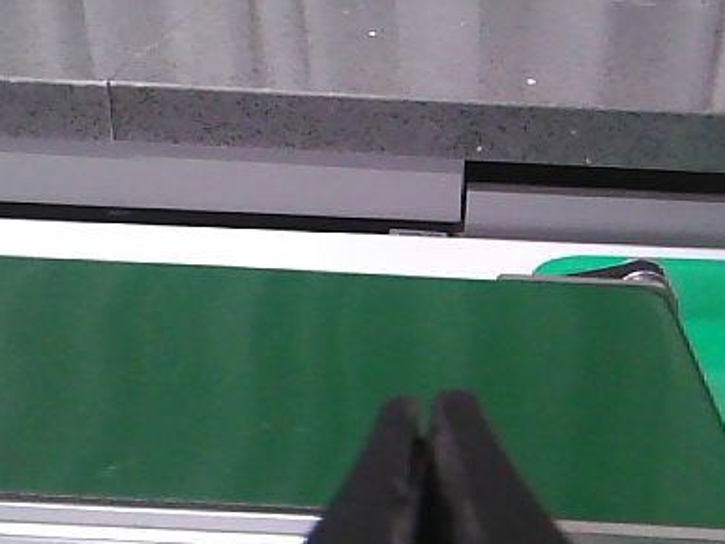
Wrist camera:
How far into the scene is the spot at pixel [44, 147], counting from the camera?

About 60.6 centimeters

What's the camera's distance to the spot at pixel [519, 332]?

About 37.5 centimeters

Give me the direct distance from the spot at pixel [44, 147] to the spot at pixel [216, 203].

About 11.3 centimeters

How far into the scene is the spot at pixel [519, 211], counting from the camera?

About 60.9 centimeters

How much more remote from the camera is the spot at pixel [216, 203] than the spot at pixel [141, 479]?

About 32.1 centimeters

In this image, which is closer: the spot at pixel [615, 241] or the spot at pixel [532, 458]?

The spot at pixel [532, 458]

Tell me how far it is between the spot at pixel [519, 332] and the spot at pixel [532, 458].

About 7.9 centimeters

